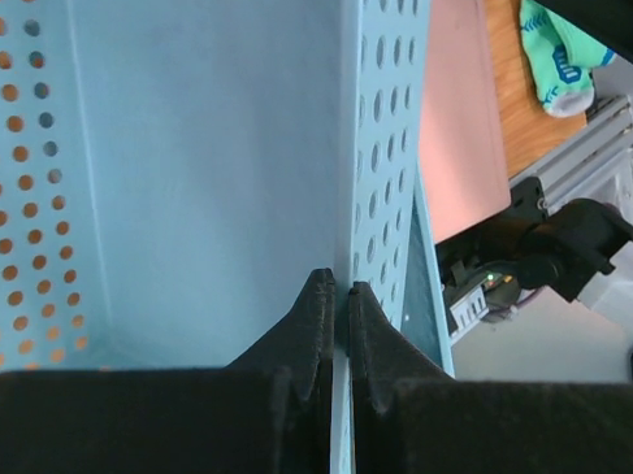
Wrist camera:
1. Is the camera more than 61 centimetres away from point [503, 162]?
Nope.
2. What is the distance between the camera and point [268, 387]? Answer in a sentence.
As far as I can tell, point [268, 387] is 3.7 centimetres from the camera.
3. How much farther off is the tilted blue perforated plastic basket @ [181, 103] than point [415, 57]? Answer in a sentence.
The distance from the camera to the tilted blue perforated plastic basket @ [181, 103] exceeds that to point [415, 57] by 5.9 centimetres.
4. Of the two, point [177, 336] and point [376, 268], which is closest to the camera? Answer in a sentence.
Between point [376, 268] and point [177, 336], the nearer to the camera turns out to be point [376, 268].
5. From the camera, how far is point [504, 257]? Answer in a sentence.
Along the camera's viewing axis, point [504, 257] is 50.4 centimetres out.
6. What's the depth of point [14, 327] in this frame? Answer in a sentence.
Looking through the camera, point [14, 327] is about 24.4 centimetres away.
